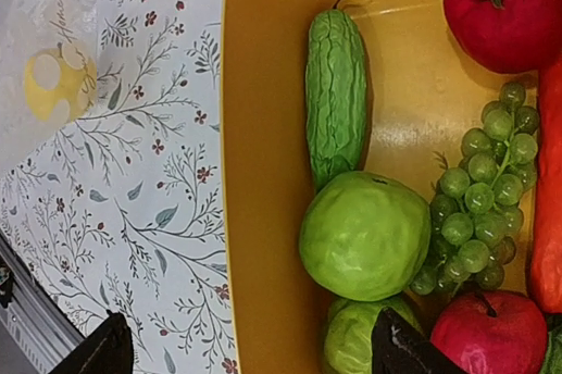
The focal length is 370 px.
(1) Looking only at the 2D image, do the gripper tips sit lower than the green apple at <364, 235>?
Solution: Yes.
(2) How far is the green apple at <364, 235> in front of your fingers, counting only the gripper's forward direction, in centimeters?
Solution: Close to 7.7 cm.
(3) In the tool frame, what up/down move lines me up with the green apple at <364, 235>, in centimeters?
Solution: The gripper should go 3.1 cm down.
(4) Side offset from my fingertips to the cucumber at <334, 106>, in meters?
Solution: Just about 0.054 m to the right.
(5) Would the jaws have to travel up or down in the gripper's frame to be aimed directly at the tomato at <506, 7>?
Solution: For pointing at the tomato at <506, 7>, the required vertical shift in the gripper's frame is up.
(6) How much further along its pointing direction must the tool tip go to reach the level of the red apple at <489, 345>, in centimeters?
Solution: 2.1 cm along the approach axis.
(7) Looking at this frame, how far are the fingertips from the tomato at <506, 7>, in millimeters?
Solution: About 195 mm from the tomato at <506, 7>.
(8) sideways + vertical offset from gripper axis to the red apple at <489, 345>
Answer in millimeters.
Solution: You'd move 124 mm to the right and 68 mm down.
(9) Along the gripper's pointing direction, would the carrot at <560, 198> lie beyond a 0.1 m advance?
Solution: no
